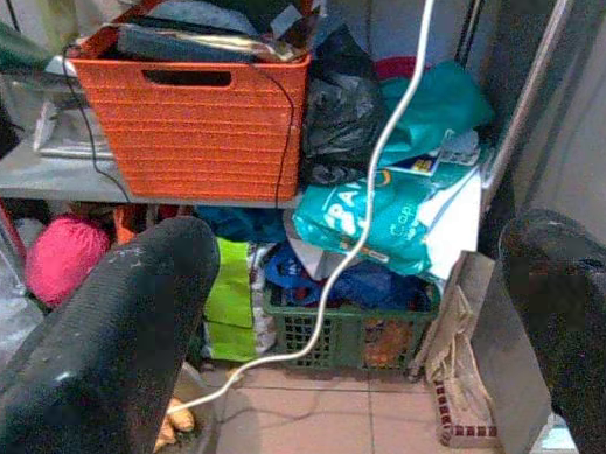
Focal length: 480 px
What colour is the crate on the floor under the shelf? Dark green
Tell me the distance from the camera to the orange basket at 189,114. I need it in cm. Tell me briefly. 60.2 cm, roughly.
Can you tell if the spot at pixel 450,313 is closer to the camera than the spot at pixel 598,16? nope
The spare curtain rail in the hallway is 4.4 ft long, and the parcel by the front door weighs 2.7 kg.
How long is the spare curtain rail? 4.4 ft
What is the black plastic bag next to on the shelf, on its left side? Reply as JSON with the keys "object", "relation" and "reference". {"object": "black plastic bag", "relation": "next to", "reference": "large plastic basket"}
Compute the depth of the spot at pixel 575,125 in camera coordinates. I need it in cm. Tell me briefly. About 58.8 cm from the camera.
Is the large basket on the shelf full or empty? Full
